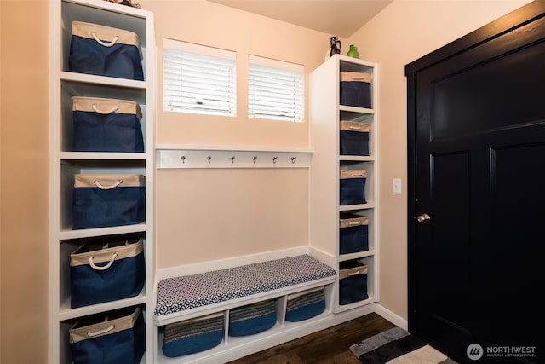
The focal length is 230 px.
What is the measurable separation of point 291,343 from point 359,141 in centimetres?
171

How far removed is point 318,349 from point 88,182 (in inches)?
72.4

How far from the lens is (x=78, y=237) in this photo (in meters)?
1.19

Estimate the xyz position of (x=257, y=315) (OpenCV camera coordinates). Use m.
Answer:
(-0.11, 0.97, 1.66)

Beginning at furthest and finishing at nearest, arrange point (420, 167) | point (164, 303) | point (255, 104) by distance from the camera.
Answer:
point (255, 104) → point (420, 167) → point (164, 303)

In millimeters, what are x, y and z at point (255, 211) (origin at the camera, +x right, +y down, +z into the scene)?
(-147, 263, 2025)

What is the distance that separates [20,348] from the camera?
34.8 inches

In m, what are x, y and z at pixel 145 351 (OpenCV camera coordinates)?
(-0.79, 1.05, 1.42)

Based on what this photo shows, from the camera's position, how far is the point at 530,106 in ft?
3.83

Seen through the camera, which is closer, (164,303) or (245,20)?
(164,303)

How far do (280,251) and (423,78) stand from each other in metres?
1.79

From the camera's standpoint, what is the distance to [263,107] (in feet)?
6.77

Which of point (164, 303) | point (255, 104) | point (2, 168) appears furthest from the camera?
point (255, 104)

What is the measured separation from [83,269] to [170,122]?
1086mm

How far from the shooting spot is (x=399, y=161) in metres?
1.87

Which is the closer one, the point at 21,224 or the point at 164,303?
the point at 21,224

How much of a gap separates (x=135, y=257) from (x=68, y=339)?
2.04ft

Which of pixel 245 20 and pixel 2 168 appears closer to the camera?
pixel 2 168

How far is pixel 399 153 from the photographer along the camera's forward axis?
1.87 metres

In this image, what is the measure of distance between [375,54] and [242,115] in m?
1.34

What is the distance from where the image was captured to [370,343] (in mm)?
1686

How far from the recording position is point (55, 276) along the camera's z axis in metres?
1.17

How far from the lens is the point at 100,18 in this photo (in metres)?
1.31
